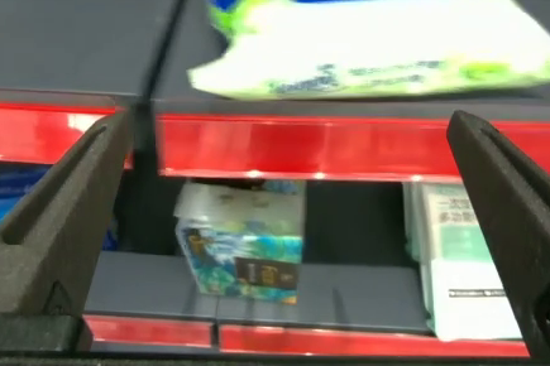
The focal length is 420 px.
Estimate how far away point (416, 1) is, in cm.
21.1
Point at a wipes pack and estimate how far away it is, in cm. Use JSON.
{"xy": [387, 19], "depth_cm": 21.4}
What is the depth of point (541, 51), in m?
0.223
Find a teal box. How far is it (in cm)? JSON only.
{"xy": [240, 225], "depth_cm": 44.2}
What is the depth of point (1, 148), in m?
0.256
